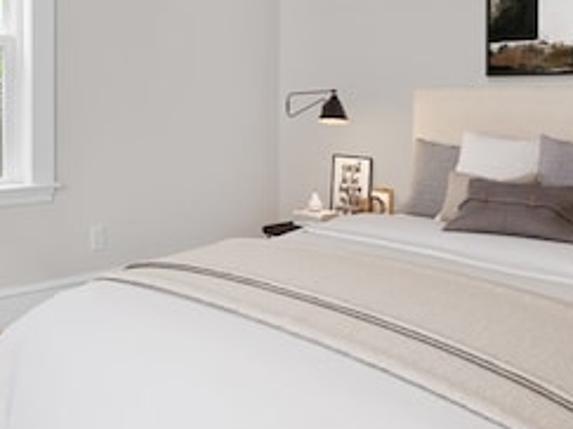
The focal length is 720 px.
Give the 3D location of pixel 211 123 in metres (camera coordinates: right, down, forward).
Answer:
(-0.45, -0.54, 4.21)

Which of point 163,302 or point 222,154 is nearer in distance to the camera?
point 163,302

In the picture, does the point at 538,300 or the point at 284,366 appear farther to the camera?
the point at 538,300

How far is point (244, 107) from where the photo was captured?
439cm

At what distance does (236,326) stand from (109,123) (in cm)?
226

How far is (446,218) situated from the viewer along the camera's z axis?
121 inches

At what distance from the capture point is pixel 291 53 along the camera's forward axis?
14.6 ft

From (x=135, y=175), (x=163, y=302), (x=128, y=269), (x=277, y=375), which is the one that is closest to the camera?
(x=277, y=375)

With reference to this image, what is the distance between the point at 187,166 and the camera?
13.5ft

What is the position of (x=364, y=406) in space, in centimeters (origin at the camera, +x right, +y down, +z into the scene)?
(13, 34, 140)

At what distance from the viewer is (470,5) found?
11.9 feet

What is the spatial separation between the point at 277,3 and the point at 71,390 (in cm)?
325

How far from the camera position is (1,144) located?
3395 millimetres

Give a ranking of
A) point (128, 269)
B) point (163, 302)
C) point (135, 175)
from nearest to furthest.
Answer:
point (163, 302), point (128, 269), point (135, 175)

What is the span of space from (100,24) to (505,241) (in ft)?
7.26

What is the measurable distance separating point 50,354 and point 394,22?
2.76m

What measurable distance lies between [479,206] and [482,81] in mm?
1062

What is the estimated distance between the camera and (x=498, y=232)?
275 cm

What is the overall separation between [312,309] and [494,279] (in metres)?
0.69

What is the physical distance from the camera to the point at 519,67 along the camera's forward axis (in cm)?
349

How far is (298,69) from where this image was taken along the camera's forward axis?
4429 millimetres

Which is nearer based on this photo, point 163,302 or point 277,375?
point 277,375

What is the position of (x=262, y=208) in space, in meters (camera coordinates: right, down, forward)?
(-0.16, -0.06, 4.61)
